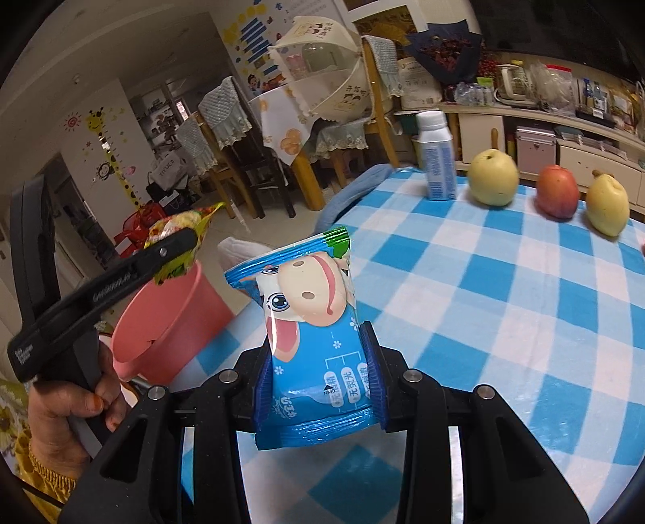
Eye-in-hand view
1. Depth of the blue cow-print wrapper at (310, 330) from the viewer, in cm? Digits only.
10.5
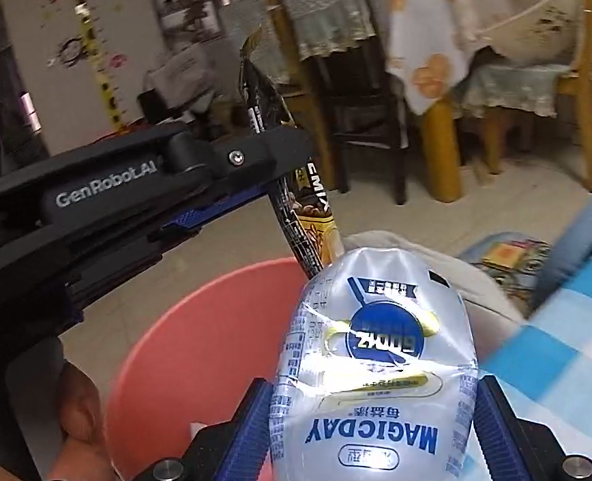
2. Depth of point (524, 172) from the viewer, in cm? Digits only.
143.5
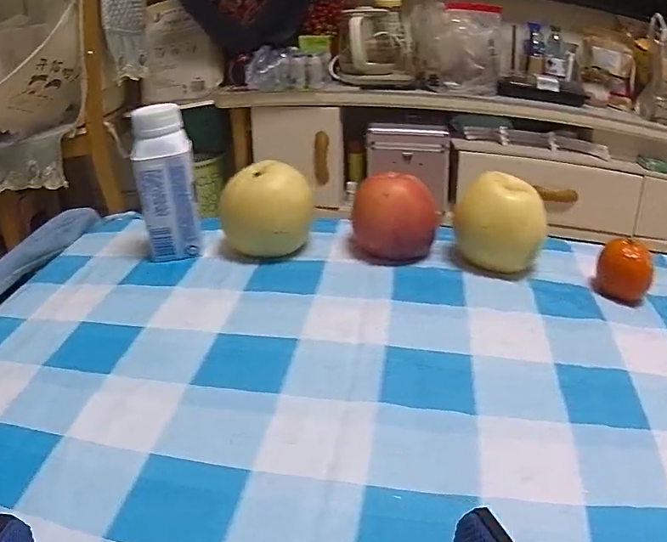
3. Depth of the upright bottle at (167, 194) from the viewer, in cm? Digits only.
41.9
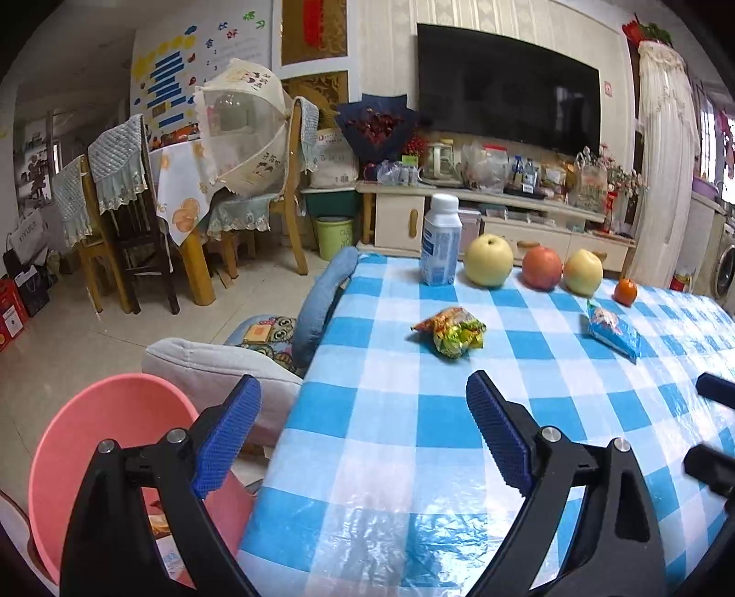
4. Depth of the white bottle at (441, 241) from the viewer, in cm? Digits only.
38.6
